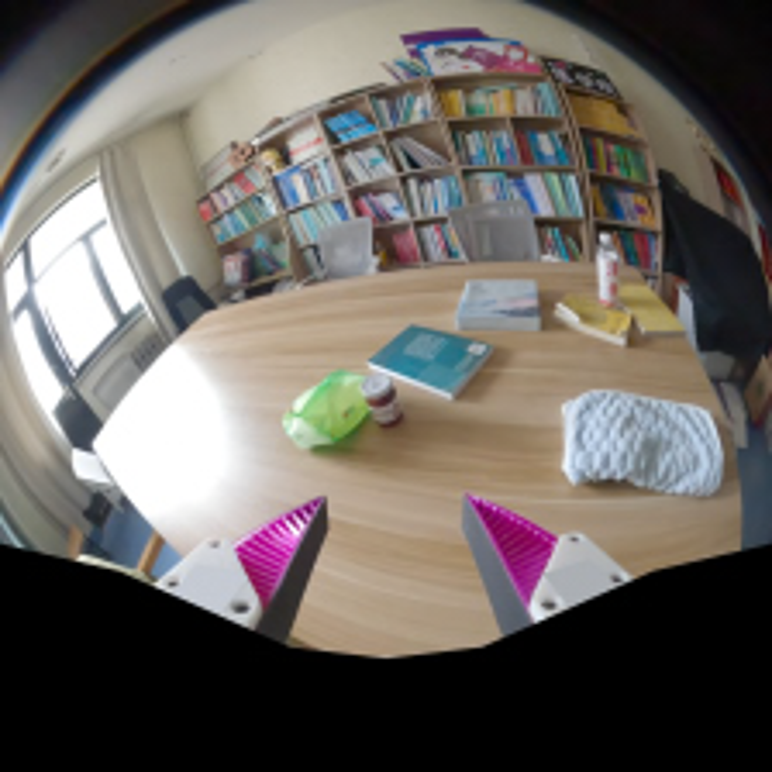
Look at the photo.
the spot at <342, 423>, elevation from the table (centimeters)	3
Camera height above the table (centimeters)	41
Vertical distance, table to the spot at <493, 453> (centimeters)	0
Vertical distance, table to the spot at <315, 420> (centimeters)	6
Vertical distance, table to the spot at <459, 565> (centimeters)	0
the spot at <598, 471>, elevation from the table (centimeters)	4
